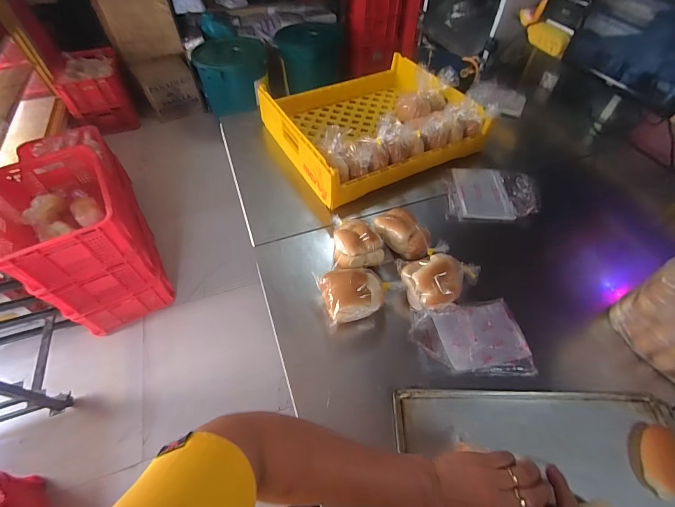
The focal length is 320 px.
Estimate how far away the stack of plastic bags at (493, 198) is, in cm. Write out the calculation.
Opposite edges: (447, 194), (539, 196)
Real size ≈ 25.1 cm
Size in the image = √((539 − 447)² + (196 − 194)²) = 92 px
Depth = focal length × real size ÷ size in the image = 320 × 25.1 ÷ 92 = 87.3 cm
